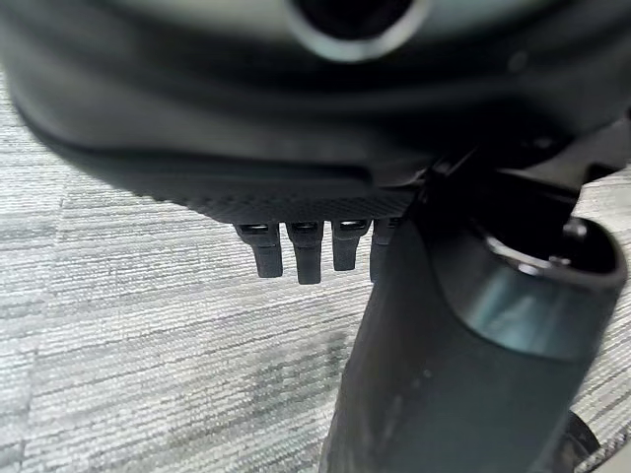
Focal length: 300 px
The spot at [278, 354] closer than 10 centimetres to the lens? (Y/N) N
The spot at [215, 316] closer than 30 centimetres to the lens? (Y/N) Y
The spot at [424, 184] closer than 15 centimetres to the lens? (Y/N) Y
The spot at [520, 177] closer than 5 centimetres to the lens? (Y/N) N
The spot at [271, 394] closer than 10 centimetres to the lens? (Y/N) N
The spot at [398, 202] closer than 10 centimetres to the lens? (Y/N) Y
